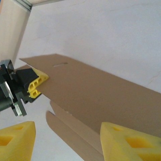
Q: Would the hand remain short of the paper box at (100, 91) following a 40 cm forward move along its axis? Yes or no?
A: No.
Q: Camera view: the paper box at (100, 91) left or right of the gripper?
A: Right.
